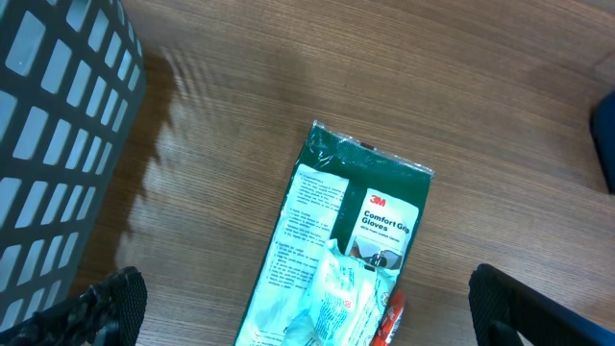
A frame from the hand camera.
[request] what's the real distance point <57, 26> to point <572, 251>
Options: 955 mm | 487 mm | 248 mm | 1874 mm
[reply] 487 mm
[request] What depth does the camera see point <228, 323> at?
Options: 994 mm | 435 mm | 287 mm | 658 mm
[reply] 287 mm
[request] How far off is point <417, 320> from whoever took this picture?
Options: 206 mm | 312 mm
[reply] 312 mm
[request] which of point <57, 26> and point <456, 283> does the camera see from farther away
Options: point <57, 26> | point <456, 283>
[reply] point <456, 283>
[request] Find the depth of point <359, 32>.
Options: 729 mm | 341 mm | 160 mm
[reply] 341 mm
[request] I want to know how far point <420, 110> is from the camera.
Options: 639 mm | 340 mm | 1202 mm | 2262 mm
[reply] 340 mm
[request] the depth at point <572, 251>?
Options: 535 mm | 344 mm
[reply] 344 mm
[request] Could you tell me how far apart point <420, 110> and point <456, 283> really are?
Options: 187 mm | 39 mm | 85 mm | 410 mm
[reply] 187 mm
